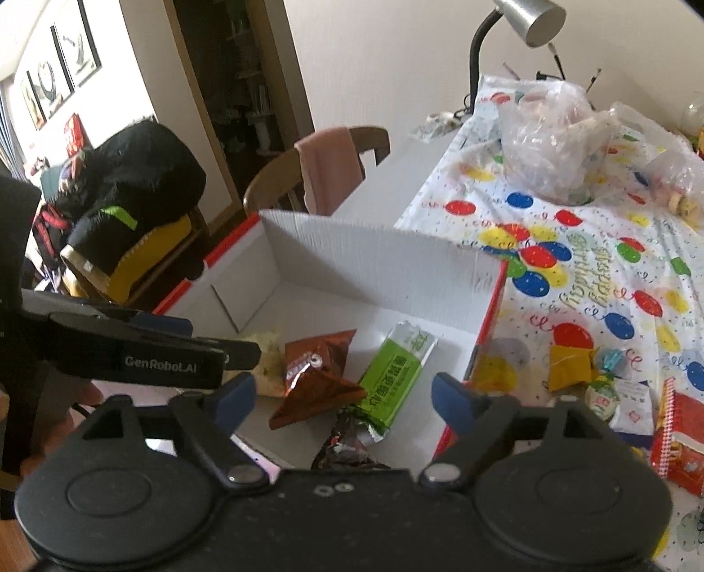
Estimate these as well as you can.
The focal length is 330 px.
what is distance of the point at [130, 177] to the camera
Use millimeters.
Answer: 1325 millimeters.
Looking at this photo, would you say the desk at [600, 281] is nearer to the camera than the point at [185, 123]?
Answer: Yep.
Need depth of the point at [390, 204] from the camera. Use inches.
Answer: 21.4 inches.
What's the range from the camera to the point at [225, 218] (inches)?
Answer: 83.3 inches.
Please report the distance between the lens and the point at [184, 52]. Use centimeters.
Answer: 143.6 centimeters.
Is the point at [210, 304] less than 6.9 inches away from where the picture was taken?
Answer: Nope.
